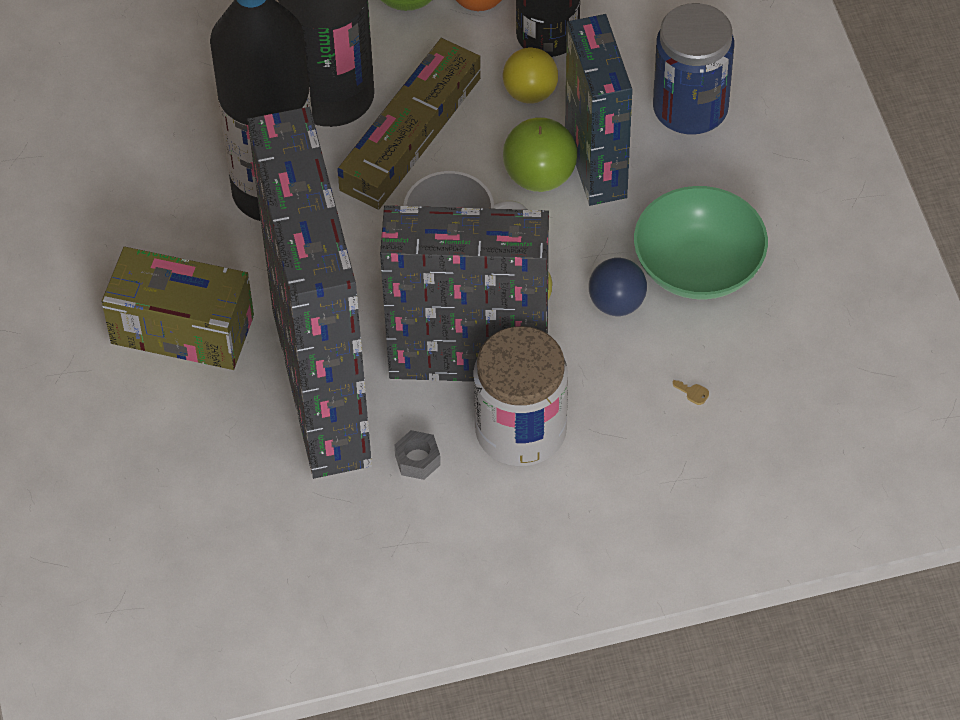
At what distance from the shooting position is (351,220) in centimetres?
288.2

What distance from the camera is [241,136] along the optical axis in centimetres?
277.3

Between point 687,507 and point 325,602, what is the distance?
0.348 meters

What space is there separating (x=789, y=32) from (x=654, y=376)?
1.480 ft

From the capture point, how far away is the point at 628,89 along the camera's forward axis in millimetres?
2746

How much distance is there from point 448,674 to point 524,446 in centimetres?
22.7

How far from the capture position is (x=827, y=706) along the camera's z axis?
11.811 ft

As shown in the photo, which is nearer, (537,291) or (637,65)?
(537,291)

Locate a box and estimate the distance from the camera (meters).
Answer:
(311, 291), 2.467 meters

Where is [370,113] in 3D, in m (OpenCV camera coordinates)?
(-0.112, -0.252, 2.956)

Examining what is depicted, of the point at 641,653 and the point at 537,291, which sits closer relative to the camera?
the point at 537,291

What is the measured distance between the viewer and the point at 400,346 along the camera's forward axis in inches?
107.45

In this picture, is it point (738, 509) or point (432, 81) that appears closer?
point (738, 509)

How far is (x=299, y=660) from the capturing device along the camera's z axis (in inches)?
102.90

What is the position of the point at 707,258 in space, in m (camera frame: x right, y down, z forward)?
(0.224, -0.100, 2.846)

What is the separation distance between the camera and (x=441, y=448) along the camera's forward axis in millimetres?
2735

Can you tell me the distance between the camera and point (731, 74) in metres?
2.895

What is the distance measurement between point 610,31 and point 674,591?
0.547 metres
